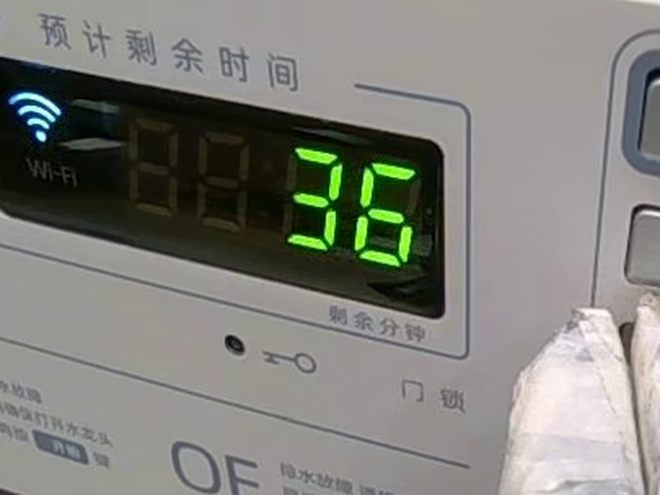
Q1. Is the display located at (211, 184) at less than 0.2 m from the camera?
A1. Yes.

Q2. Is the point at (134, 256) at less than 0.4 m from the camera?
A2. Yes.

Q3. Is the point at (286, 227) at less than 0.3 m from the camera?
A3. Yes.

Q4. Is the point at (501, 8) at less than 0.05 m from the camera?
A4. No.

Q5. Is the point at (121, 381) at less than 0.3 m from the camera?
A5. Yes.

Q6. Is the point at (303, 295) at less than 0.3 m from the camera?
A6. Yes.

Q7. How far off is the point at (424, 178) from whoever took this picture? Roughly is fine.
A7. 0.14 m.

